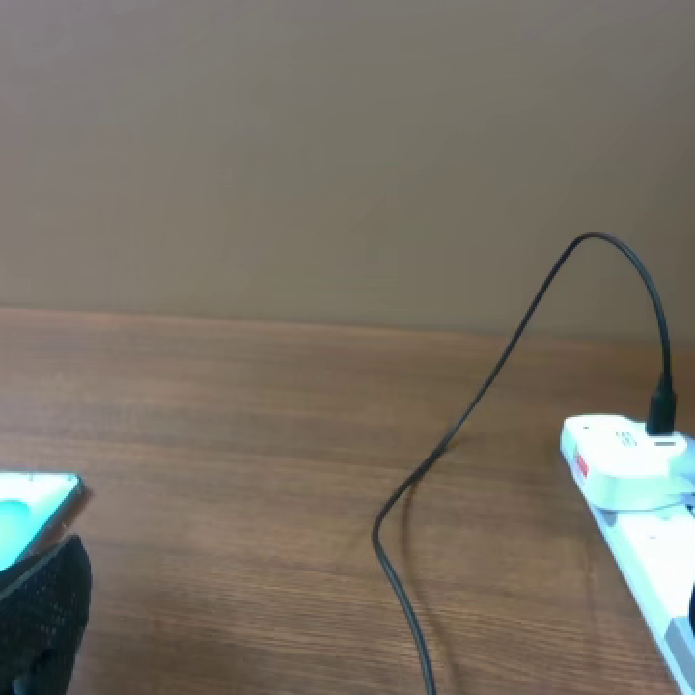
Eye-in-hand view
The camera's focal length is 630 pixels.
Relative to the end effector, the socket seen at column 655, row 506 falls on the right.
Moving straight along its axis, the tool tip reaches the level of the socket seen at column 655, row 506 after 210mm.
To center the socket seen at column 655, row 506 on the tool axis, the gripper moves 146mm right and 156mm down.
